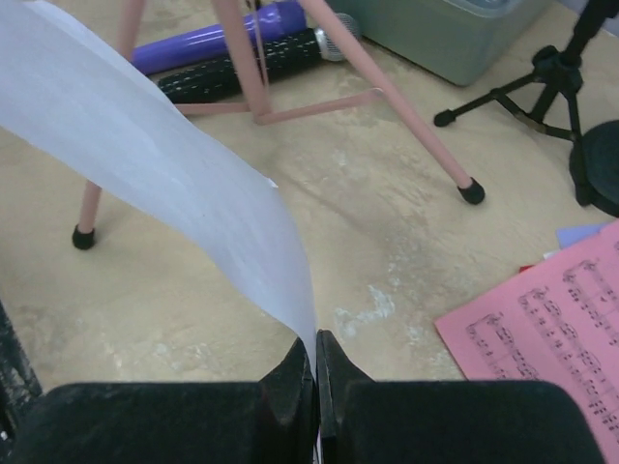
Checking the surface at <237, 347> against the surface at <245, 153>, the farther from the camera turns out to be the surface at <245, 153>.
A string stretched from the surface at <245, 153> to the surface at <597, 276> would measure 0.36 meters.
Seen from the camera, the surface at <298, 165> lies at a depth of 0.45 meters.
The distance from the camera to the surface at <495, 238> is 0.39 meters.
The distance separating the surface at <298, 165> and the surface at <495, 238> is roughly 0.21 meters.
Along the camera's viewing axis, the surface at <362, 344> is 0.36 meters out.
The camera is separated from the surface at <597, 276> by 0.35 meters.
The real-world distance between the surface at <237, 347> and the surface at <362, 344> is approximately 0.11 meters.
